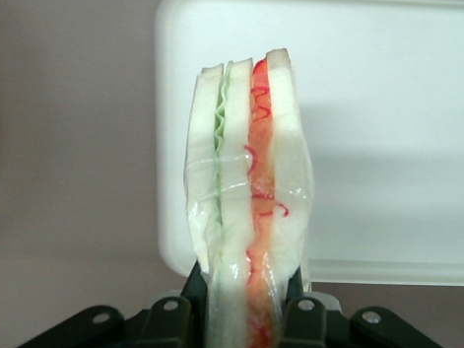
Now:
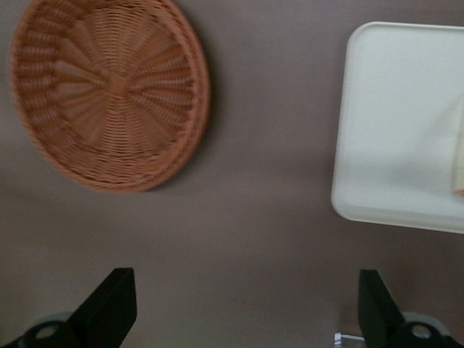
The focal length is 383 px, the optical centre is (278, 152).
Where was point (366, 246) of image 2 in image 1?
hidden
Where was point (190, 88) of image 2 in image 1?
out of view
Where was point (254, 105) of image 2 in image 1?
[35, 121]
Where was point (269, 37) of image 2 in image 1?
[44, 16]
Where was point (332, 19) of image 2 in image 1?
out of view
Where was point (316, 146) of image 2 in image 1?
[135, 175]
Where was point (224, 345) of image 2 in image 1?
out of view
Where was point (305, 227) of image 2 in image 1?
[134, 292]
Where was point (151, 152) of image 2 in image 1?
out of view
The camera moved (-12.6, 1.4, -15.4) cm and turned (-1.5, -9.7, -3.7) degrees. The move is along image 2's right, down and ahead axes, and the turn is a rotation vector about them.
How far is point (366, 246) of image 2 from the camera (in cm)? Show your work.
Same point in image 1: hidden, so can't triangulate
Estimated depth ~ 54.9 cm
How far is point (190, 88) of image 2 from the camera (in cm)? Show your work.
Same point in image 1: out of view, so can't triangulate
Estimated depth ~ 52.4 cm
